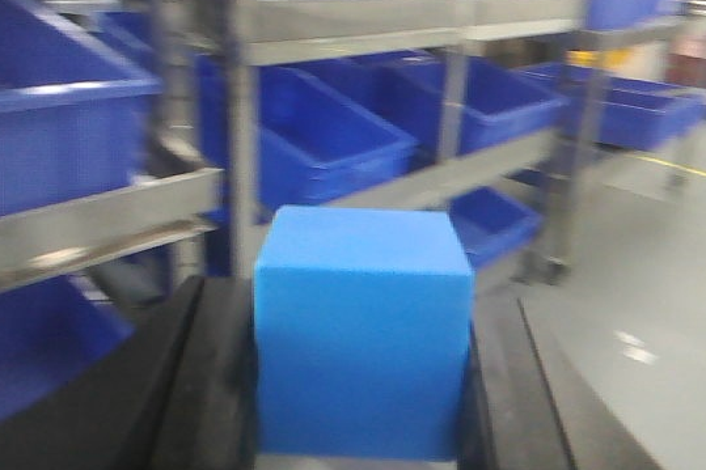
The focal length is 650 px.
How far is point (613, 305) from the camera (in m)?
2.44
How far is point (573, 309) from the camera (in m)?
2.38
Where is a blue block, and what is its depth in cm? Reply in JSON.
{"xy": [363, 292], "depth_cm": 9.7}
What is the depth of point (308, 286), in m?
0.10
